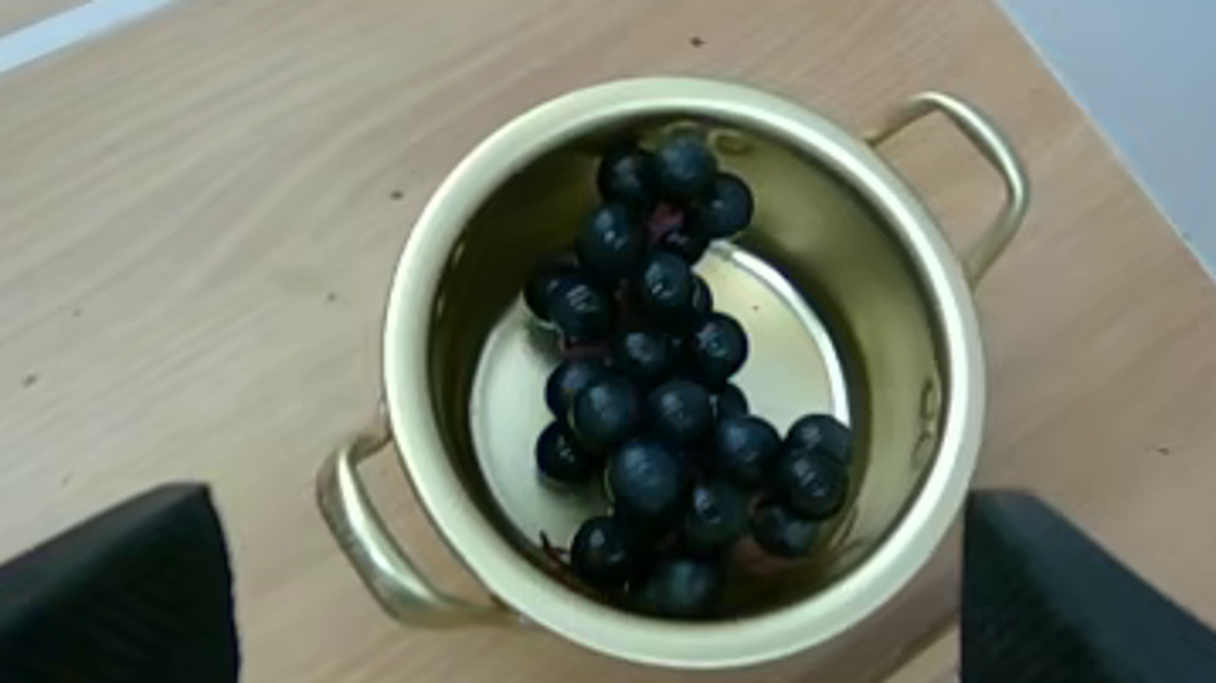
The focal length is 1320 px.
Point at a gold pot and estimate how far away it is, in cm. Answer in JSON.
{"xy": [847, 287], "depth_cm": 42.1}
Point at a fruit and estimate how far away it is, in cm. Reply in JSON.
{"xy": [718, 348], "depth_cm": 38.2}
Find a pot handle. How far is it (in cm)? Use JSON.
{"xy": [983, 134], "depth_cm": 38.2}
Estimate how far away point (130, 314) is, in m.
0.402
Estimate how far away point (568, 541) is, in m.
0.387
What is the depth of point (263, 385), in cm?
40.1
